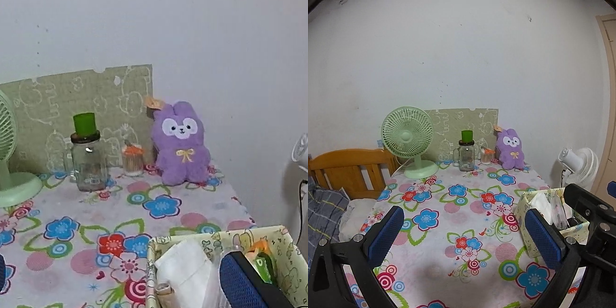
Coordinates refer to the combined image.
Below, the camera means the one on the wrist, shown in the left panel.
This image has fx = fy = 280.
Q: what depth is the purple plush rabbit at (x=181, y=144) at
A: Somewhere near 67.1 cm.
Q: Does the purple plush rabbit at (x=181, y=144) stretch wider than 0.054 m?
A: Yes
